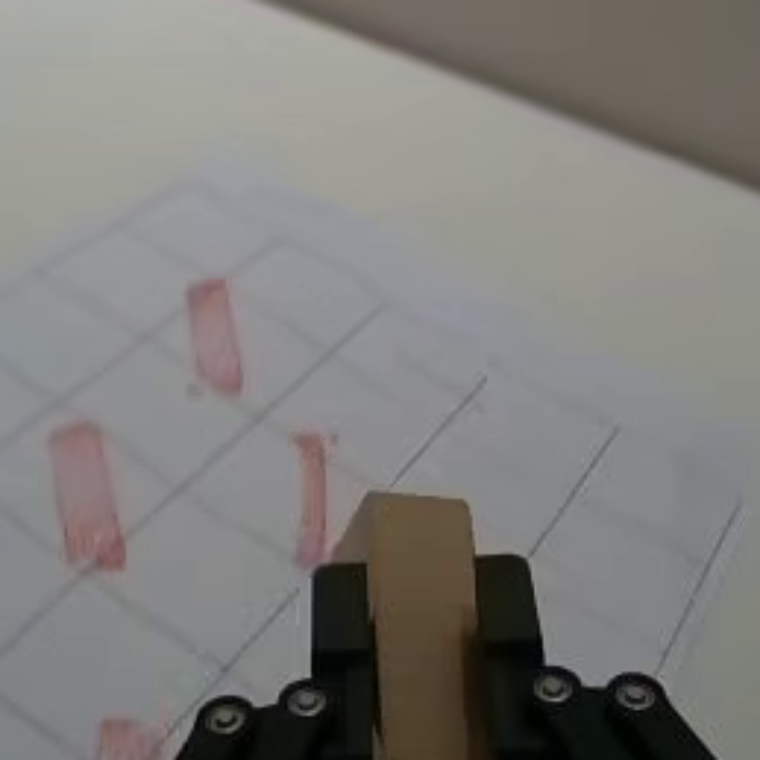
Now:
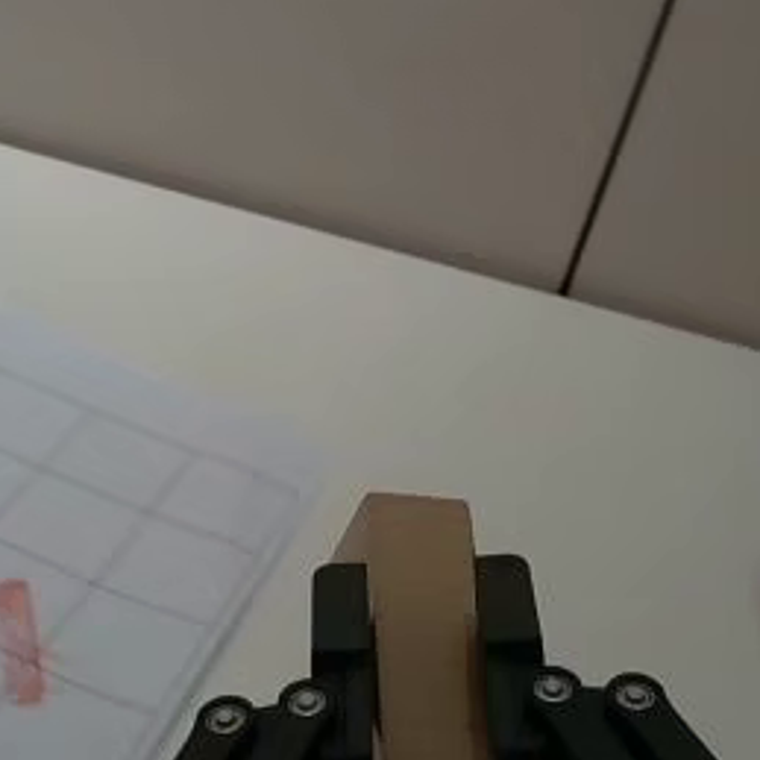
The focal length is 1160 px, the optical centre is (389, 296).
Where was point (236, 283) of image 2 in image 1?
[640, 229]
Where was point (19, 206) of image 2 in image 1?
[397, 113]
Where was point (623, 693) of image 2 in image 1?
on the gripper
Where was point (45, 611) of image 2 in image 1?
hidden
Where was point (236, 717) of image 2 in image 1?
on the gripper
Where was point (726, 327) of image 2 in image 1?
out of view
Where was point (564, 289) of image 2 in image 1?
out of view
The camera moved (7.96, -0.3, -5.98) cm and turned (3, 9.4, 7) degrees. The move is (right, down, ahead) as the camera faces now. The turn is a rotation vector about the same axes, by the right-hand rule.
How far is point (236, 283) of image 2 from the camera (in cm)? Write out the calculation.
Same point in image 1: (640, 229)
Lens distortion: small
Corrected for the turn = (640, 229) rotated by (-3, -9.4, -7) degrees = (440, 273)
Disparity in x = 440 - 236 = 204 px
Pixels from centre = 440 - 389 = 51 px
Depth = (focal length * move right - pixels from centre * move ahead) / disparity = (1160 * 7.96 - 51 * (-5.98)) / 204 = (9233.6 - (-304.98)) / 204 = 9538.58 / 204 = 46.8 cm
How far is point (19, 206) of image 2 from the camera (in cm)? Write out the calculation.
Same point in image 1: (397, 113)
Lens distortion: small
Corrected for the turn = (397, 113) rotated by (-3, -9.4, -7) degrees = (187, 185)
Disparity in x = 187 - 19 = 168 px
Pixels from centre = 187 - 389 = -202 px
Depth = (focal length * move right - pixels from centre * move ahead) / disparity = (1160 * 7.96 - (-202) * (-5.98)) / 168 = (9233.6 - 1207.96) / 168 = 8025.64 / 168 = 47.8 cm
